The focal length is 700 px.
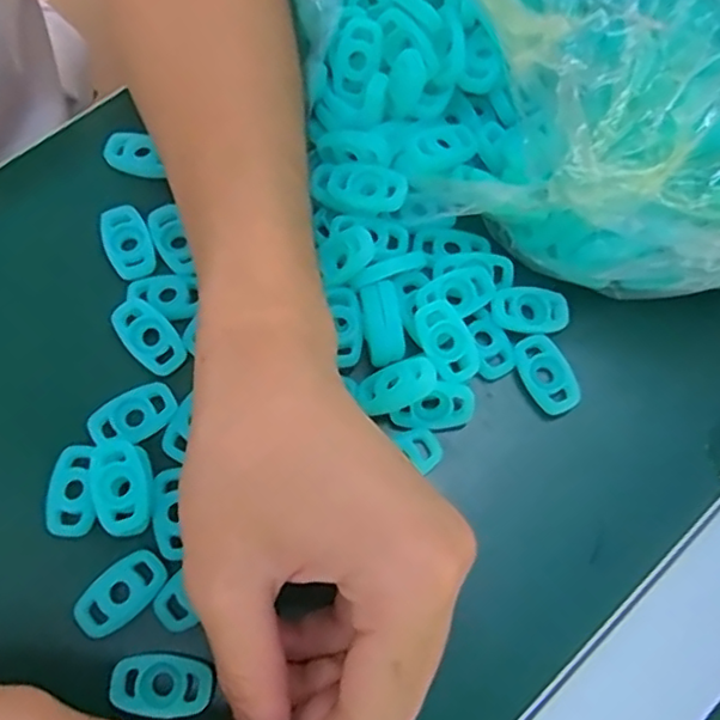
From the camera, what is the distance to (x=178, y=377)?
26.6 cm

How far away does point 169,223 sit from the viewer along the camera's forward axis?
0.285 meters

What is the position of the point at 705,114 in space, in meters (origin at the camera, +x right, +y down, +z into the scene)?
(0.109, -0.077, 0.219)

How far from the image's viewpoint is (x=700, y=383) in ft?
0.905

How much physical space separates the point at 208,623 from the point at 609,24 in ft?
0.688

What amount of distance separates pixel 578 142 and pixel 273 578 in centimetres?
16.2

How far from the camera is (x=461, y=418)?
26.4 centimetres

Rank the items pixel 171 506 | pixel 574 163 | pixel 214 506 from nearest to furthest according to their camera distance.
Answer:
pixel 214 506
pixel 574 163
pixel 171 506

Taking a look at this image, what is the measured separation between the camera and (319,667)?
222 mm

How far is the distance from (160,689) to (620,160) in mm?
231

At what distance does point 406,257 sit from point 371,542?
133mm

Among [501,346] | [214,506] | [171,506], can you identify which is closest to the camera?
[214,506]

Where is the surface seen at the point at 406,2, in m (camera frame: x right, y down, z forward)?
(0.019, -0.146, 0.284)

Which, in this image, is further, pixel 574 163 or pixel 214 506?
pixel 574 163

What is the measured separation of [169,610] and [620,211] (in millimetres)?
207

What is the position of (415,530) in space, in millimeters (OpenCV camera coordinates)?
(15, 45, 183)

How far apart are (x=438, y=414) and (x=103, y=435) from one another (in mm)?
124

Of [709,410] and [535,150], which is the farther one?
[709,410]

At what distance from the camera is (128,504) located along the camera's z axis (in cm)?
24.5

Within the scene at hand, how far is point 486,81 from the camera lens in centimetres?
29.5

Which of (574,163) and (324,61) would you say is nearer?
(574,163)

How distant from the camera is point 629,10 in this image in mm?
203

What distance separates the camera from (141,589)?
24.1cm
